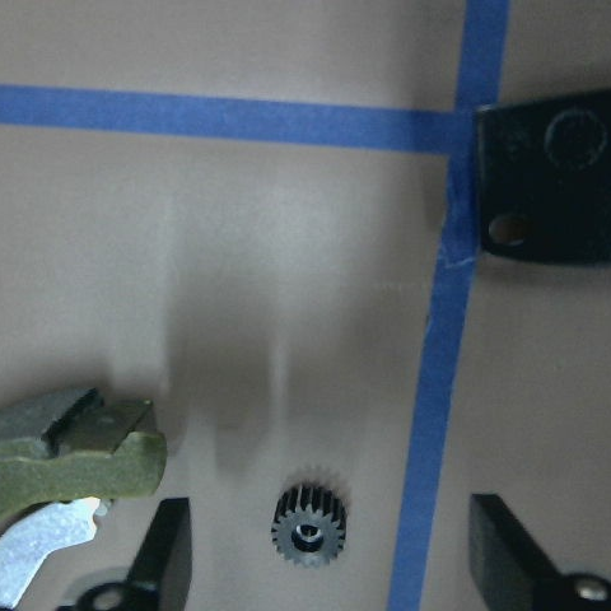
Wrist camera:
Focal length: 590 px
### How far is the gear at (x=308, y=528) from my fingertips? Use centimetres.
about 1.7 centimetres

